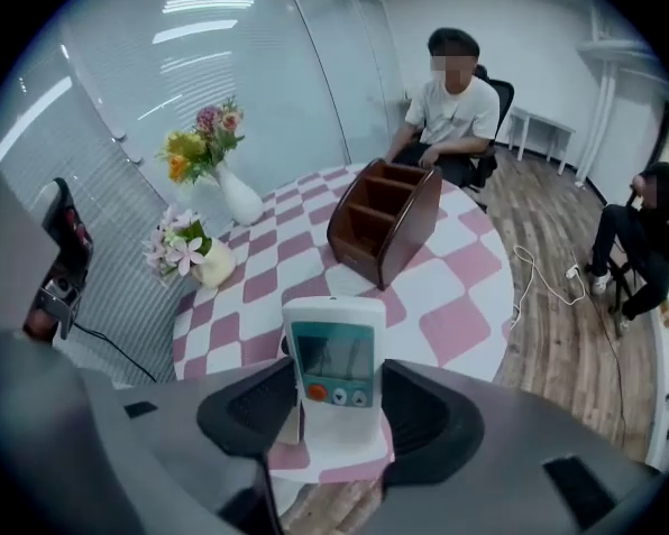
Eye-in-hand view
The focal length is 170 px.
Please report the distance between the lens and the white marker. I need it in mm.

This image doesn't seem to have a white marker in it.

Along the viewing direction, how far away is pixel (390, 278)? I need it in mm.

233 mm

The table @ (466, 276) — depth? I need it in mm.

211 mm

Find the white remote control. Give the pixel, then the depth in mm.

(333, 361), 83 mm

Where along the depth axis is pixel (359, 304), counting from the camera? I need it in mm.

79 mm

